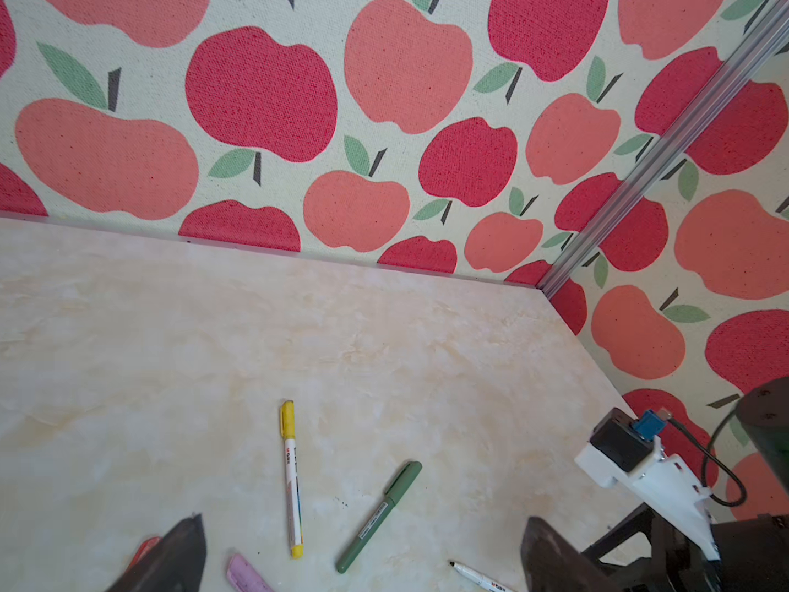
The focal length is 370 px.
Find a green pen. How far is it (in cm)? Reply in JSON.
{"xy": [412, 469], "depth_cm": 40.7}
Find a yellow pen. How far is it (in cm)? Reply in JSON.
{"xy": [287, 425], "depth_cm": 38.8}
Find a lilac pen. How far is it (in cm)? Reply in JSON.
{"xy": [243, 576], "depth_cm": 28.8}
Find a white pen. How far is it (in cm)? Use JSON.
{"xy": [496, 588], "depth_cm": 36.1}
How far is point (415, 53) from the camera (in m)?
0.49
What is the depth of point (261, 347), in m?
0.45
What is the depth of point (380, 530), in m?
0.36
